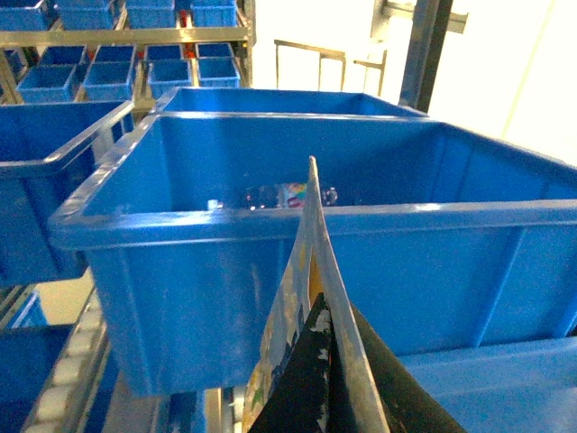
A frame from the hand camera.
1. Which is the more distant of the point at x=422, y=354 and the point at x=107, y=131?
The point at x=107, y=131
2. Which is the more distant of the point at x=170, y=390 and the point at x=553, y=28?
The point at x=553, y=28
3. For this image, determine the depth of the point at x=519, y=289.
320 mm
